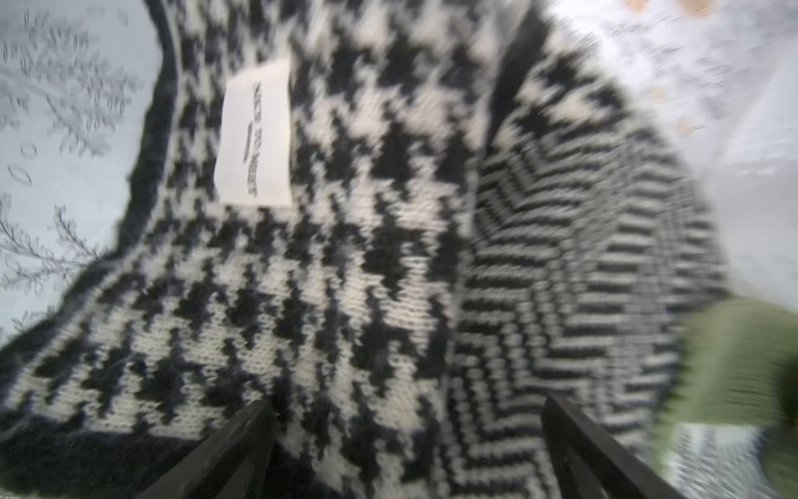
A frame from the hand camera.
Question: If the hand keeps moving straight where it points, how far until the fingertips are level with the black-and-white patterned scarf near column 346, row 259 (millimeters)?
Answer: Estimated 12 millimeters.

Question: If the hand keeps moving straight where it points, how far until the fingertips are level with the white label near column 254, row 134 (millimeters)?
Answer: Estimated 51 millimeters.

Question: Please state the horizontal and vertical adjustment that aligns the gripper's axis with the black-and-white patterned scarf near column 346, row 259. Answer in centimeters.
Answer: You'd move 1.7 centimeters to the left and 4.8 centimeters up.

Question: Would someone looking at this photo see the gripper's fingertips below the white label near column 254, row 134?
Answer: Yes.

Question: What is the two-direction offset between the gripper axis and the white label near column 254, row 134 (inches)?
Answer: To center the white label near column 254, row 134 on the tool axis, the gripper moves 2.2 inches to the left and 3.0 inches up.

